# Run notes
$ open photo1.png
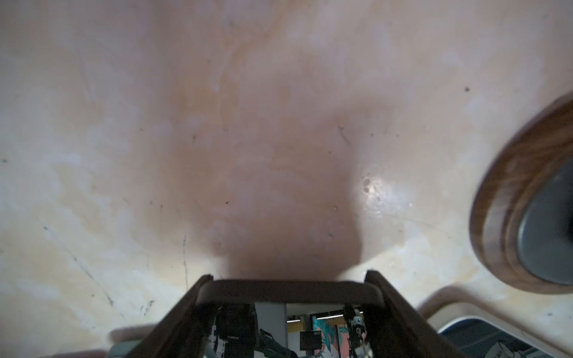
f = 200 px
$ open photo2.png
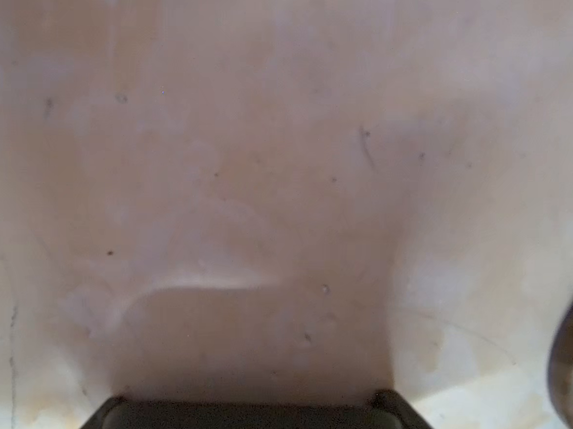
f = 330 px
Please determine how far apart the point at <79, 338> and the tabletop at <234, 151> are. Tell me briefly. About 6.3 cm, straight-line.
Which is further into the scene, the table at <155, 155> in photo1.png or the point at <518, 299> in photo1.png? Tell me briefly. The point at <518, 299> in photo1.png.
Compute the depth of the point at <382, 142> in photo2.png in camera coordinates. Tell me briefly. 6.9 cm, roughly.
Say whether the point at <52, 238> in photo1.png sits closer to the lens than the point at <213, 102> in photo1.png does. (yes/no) no
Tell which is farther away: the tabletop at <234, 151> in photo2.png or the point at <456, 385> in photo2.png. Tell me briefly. The point at <456, 385> in photo2.png, I'd say.
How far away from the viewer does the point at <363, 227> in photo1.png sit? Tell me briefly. Its depth is about 9.7 cm.
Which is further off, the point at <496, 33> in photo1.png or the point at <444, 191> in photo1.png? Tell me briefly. It would be the point at <444, 191> in photo1.png.
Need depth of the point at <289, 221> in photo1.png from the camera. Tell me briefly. 9.8 cm from the camera.
